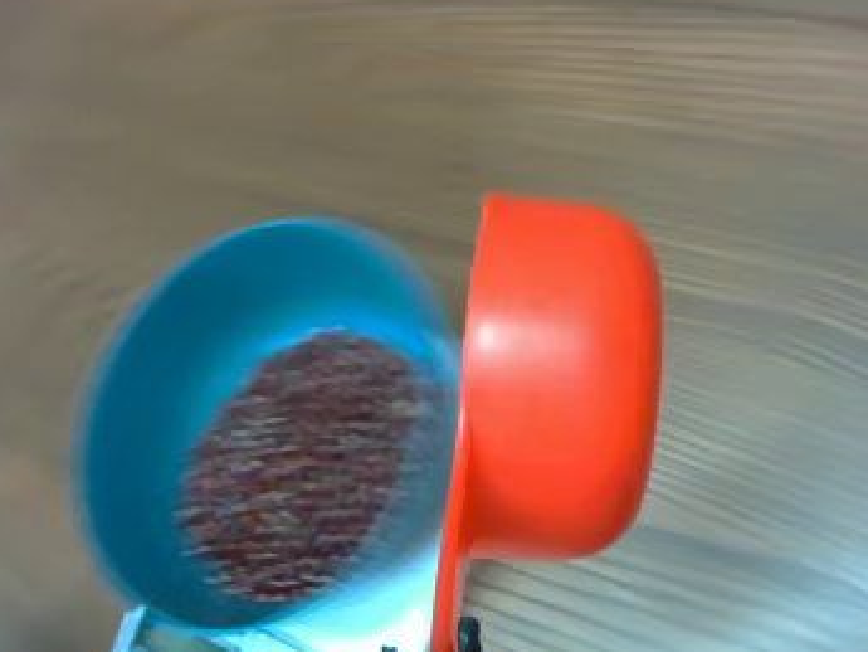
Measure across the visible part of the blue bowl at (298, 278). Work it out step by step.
Actual size ≈ 16.5 cm
Opposite edges: (267, 225), (267, 620)
Size in pixels = 620 - 225 = 395 px
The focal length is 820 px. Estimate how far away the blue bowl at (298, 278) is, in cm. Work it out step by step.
Depth = focal length * actual size / size in pixels = 820 * 16.5 / 395 = 34.3 cm
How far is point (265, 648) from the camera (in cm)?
37.4
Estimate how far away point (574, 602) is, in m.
0.352
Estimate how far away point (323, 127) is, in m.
0.496
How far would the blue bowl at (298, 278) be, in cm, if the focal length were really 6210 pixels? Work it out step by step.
Depth = focal length * actual size / size in pixels = 6210 * 16.5 / 395 = 259.4 cm
